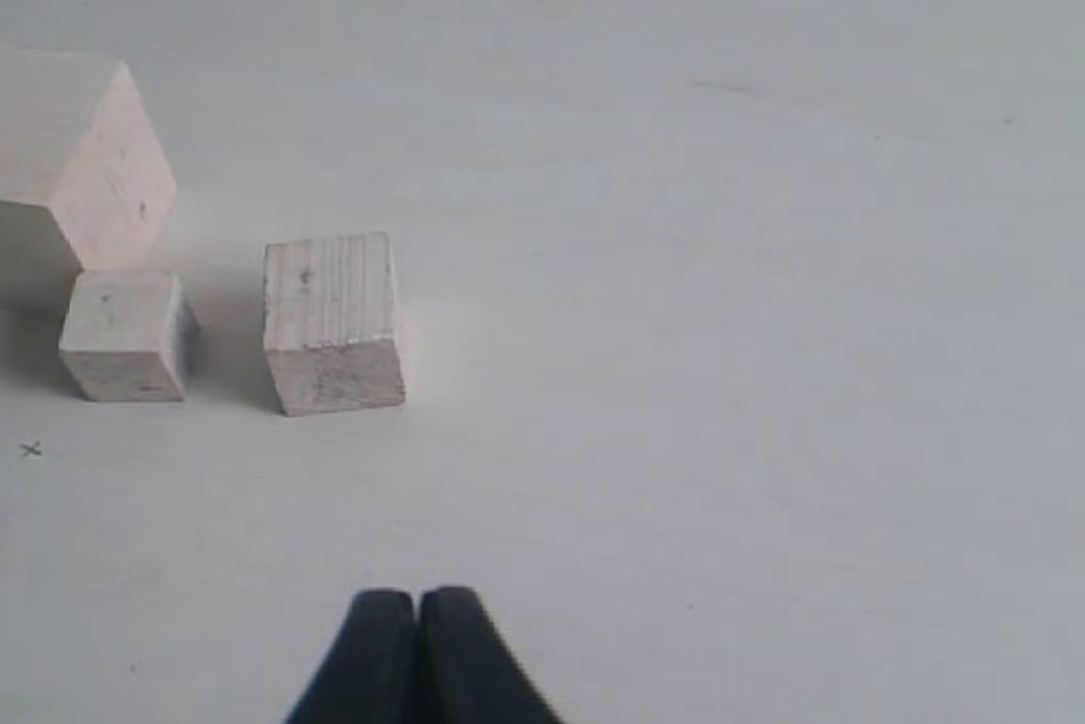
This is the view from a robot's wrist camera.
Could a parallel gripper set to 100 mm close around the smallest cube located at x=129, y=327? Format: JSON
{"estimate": true}

